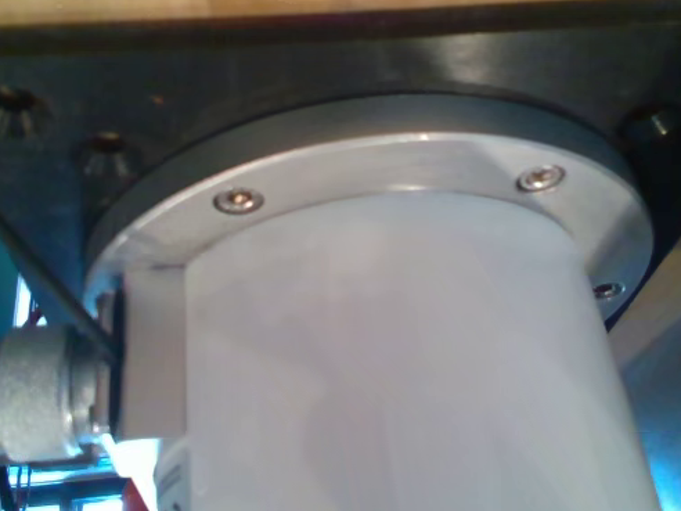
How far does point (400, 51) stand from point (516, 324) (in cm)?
5.2

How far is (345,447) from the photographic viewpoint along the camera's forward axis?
140 mm

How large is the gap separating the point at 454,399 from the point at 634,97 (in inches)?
2.49

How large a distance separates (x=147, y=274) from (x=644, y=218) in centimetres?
9.9

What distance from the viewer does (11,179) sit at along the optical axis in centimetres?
14.8

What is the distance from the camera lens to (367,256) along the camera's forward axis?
144 millimetres

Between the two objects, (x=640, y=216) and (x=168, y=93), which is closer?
(x=168, y=93)

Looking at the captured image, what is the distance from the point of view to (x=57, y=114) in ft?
0.442

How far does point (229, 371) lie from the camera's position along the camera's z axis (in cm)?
15.4

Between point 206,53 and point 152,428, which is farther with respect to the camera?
point 152,428

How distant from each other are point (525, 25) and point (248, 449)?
0.084m

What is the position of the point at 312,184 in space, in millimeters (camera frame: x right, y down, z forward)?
(-5, -12, 146)

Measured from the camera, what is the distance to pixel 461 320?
0.480 feet

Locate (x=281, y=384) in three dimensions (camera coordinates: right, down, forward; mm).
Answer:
(-10, 23, 148)

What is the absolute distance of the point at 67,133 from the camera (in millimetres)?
140

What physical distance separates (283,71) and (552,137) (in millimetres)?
49

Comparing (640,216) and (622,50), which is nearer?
(622,50)

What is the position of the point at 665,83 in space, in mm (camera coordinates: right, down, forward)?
(58, -31, 151)

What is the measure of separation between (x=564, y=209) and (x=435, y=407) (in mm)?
48

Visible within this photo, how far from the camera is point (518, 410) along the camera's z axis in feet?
0.466

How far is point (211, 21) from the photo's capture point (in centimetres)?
12.9
